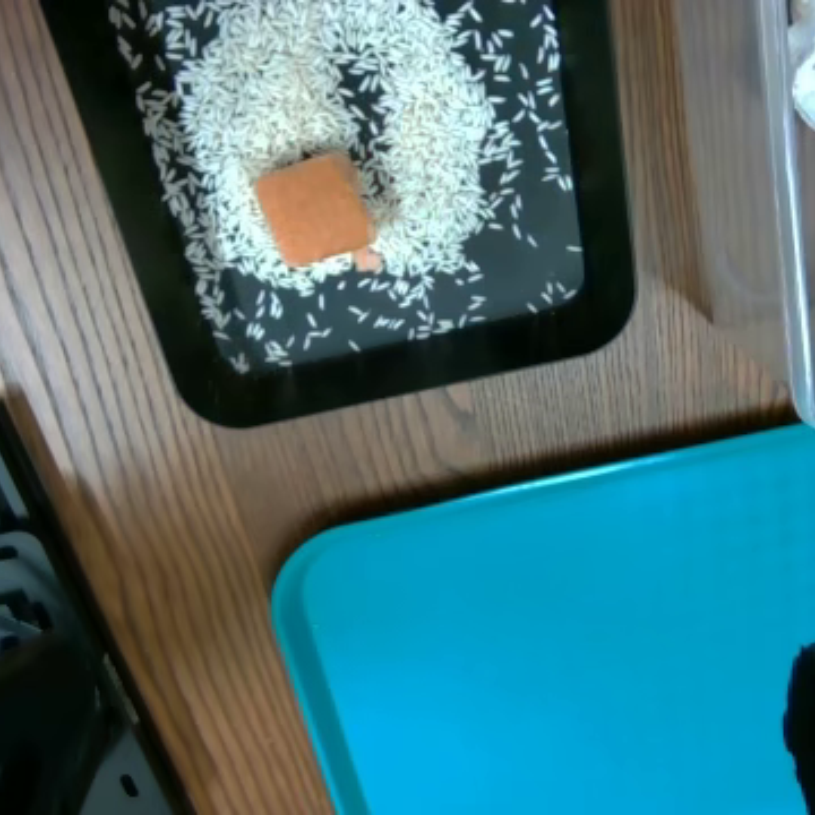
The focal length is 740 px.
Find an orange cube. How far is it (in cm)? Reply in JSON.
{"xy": [311, 202], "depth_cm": 28.0}
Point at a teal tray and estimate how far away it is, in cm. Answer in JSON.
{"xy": [546, 630], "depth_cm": 39.5}
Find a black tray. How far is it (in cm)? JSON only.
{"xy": [245, 399], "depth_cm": 32.3}
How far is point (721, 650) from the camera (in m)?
0.41
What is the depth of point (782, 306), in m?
0.24
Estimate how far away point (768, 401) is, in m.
0.36
